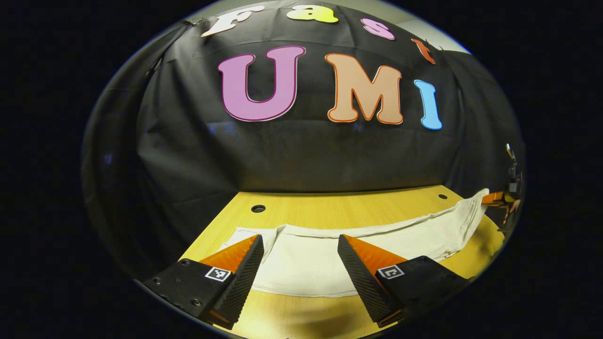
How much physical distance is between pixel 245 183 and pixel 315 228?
35.1 centimetres

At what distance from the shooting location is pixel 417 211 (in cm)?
43.3

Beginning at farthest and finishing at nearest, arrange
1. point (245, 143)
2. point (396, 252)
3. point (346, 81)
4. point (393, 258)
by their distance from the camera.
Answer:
point (245, 143)
point (346, 81)
point (396, 252)
point (393, 258)

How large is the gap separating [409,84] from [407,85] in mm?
20

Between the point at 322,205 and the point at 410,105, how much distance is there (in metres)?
0.592

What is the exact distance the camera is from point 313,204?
0.538 m

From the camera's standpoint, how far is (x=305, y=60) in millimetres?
361

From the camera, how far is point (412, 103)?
438mm

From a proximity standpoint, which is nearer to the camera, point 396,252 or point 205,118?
point 396,252

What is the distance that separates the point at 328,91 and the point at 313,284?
58.3cm

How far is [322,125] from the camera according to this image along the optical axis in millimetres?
467

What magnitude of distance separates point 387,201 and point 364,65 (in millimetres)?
597

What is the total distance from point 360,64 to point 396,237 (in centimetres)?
63.7

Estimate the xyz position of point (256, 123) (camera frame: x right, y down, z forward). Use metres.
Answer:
(-0.148, -0.190, 0.463)

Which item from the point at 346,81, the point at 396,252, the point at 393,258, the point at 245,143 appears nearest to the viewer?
the point at 393,258

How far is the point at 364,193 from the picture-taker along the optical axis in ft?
1.951

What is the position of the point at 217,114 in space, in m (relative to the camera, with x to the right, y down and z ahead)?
(-0.299, -0.238, 0.444)

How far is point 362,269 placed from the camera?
85 millimetres

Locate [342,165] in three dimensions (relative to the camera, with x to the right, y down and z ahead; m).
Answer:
(0.152, -0.032, 0.536)

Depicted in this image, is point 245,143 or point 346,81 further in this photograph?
point 245,143

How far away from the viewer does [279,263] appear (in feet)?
0.874

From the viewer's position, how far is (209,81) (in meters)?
0.377

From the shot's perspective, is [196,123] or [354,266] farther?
[196,123]
